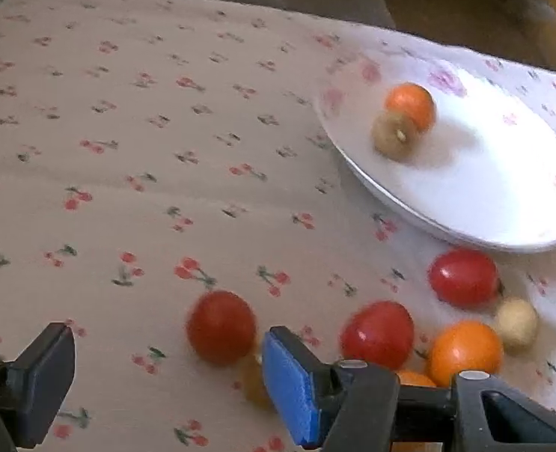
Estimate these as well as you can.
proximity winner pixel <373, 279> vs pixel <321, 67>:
pixel <373, 279>
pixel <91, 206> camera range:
258mm
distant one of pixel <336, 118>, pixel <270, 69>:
pixel <270, 69>
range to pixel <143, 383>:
207mm
